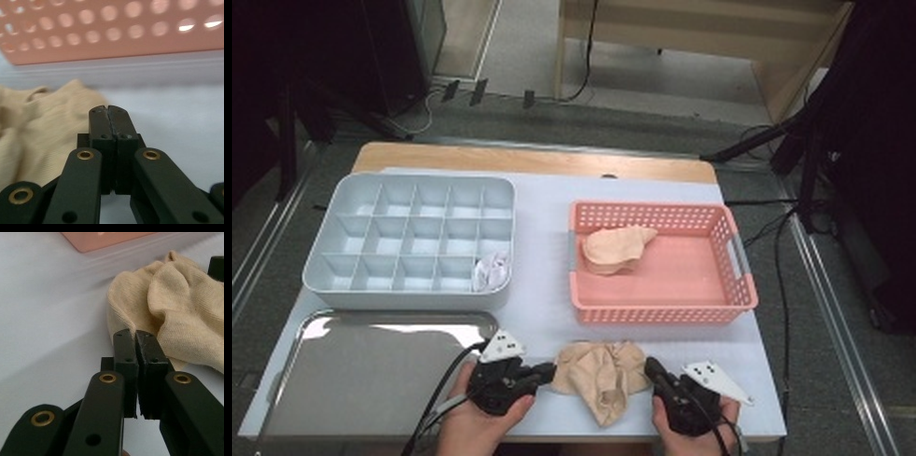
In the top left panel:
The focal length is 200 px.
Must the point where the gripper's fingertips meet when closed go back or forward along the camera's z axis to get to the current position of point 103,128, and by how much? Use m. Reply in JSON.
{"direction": "back", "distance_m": 0.028}

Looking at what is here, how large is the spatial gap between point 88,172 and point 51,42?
12.1 cm

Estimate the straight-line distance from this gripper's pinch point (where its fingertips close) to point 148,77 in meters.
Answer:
0.053

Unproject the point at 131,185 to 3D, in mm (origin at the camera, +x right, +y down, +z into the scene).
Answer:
(7, 28, 79)

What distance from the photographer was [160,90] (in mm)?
135

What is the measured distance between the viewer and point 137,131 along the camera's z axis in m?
0.120

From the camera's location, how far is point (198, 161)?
0.341ft

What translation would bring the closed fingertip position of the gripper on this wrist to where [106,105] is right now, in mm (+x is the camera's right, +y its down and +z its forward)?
(0, -12, 4)

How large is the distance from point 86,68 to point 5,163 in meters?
0.098

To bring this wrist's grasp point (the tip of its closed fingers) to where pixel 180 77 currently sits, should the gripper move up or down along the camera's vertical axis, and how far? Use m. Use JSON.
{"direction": "up", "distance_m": 0.031}

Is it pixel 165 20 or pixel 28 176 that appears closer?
pixel 28 176

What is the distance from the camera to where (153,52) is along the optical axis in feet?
0.490

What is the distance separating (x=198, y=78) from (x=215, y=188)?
0.088 m

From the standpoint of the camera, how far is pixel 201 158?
0.105 m

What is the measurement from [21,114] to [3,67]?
0.324 ft

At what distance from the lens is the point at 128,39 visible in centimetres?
14.2

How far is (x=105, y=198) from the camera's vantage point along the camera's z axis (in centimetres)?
8.4

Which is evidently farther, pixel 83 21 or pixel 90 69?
pixel 90 69

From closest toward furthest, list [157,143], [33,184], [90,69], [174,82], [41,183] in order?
[33,184] → [41,183] → [157,143] → [174,82] → [90,69]

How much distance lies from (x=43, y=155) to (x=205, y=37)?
0.121 metres

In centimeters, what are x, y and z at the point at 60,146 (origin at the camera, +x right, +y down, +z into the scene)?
(-2.6, 1.7, 9.7)

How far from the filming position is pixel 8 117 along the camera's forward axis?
110 mm

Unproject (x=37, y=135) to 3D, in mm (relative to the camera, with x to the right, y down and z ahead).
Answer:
(-39, 13, 103)

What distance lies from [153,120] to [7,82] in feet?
0.425

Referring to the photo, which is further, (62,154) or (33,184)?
(62,154)

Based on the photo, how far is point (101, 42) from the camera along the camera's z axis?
0.146 m

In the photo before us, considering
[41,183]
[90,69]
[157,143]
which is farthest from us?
[90,69]
